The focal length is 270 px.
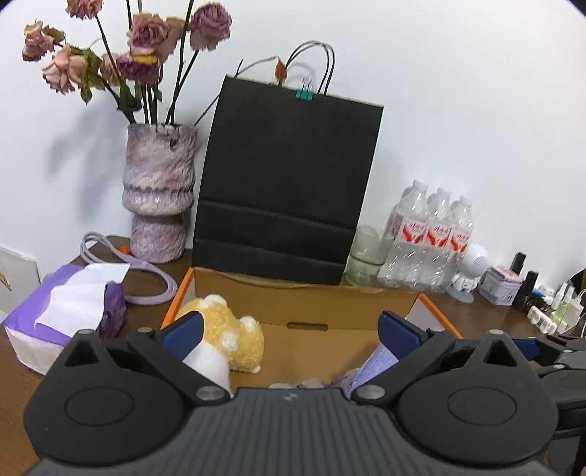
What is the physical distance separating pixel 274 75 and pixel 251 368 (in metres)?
0.45

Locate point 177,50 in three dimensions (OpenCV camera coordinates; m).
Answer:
(-0.223, -0.383, 0.398)

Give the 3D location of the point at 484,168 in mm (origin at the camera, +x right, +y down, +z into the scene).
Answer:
(450, -182, 503)

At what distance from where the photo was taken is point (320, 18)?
389 millimetres

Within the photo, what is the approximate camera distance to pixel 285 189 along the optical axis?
1.345 feet

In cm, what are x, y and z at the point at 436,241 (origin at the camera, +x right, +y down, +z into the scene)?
(29.6, -1.0, 50.6)

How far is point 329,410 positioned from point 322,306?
12.38 inches

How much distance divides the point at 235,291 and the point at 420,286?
0.42 meters

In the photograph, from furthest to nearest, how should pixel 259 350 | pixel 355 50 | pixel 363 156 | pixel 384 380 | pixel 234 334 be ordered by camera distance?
pixel 355 50, pixel 363 156, pixel 259 350, pixel 234 334, pixel 384 380

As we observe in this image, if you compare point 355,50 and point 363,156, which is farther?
point 355,50

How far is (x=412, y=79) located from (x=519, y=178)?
390 millimetres

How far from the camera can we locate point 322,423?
49 millimetres

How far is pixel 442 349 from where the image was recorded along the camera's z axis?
0.08m

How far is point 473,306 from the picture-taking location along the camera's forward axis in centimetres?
52.8

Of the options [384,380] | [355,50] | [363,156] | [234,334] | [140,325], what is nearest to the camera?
[384,380]

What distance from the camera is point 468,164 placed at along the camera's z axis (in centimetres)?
50.1

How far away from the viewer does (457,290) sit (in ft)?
1.84

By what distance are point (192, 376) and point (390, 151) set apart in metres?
0.53

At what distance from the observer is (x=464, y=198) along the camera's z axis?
1.638 ft

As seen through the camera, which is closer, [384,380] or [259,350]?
[384,380]

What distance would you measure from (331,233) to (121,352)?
1.237 ft

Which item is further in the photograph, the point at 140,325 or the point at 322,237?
the point at 322,237

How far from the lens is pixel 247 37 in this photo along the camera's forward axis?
1.318 ft
